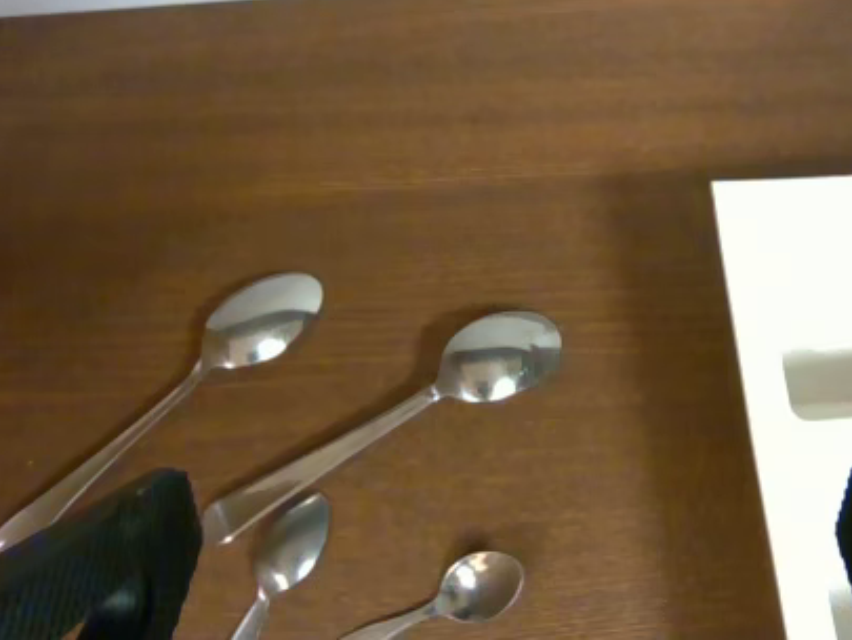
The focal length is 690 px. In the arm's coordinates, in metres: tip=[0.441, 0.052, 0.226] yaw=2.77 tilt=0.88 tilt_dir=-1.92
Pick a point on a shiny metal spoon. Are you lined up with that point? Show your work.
Shiny metal spoon: at (261, 316)
Where the gripper would land, going straight down: (533, 548)
Gap right in the image ≈ -0.137 m
Gap up in the image ≈ 0.106 m
Image right, in the arm's axes = (cos(yaw), sin(yaw)) = (cos(2.77), sin(2.77)) = (-0.932, 0.363)
Image up, in the arm's axes = (-sin(yaw), cos(yaw)) = (-0.363, -0.932)
Move = gap right × image right + gap up × image up = -0.137 × (-0.932, 0.363) + 0.106 × (-0.363, -0.932) = (0.089, -0.149) m
Goal = tip + move = (0.441, 0.052) + (0.089, -0.149) = (0.530, -0.097) m
Distance to move = √(0.089² + (-0.149)²) = 0.174 m
Lined up (within 0.02 m)? 0.174 ≥ 0.02, so no
